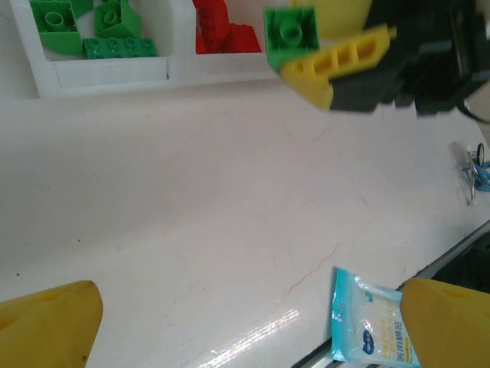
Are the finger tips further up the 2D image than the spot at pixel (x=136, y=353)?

yes

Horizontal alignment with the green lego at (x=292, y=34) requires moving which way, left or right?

right

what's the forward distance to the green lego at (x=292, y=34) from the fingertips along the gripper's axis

about 0.132 m

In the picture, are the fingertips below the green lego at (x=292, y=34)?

yes

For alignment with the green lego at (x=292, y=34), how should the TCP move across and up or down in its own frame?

right 0.026 m, up 0.075 m

